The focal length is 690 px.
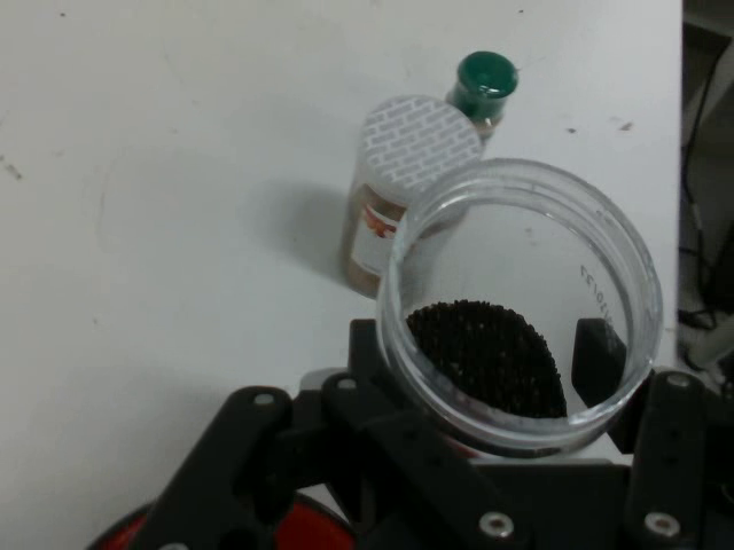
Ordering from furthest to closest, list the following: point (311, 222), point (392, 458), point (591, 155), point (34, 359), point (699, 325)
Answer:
point (699, 325)
point (591, 155)
point (311, 222)
point (34, 359)
point (392, 458)

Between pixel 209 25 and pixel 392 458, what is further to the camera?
pixel 209 25

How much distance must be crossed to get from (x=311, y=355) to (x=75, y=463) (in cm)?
13.8

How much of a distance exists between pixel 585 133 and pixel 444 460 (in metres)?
0.470

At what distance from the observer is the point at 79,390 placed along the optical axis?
1.270 ft

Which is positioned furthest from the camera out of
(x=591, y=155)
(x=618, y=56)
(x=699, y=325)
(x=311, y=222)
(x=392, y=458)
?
(x=699, y=325)

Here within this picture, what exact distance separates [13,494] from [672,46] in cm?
58.6

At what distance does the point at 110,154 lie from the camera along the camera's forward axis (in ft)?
1.533

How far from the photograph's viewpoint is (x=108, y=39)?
51.7cm

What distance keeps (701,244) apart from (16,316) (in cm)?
108.5

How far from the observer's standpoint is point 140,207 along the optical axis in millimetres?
450

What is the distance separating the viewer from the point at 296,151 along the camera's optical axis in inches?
19.19

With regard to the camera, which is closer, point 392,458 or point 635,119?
point 392,458

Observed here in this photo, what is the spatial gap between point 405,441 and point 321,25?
0.495m

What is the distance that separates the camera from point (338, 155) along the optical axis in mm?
491

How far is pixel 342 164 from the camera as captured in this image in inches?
19.18

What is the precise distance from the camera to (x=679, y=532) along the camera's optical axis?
0.315ft

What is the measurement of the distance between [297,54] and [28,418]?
1.051ft

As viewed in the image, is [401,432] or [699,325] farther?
[699,325]

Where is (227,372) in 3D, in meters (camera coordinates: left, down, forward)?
(0.081, 0.057, 0.402)

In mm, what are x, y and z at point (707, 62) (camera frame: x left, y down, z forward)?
(-604, -379, 1248)

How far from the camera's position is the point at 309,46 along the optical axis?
1.771ft

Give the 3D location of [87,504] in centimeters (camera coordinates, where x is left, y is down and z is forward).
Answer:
(14.3, 11.8, 35.9)
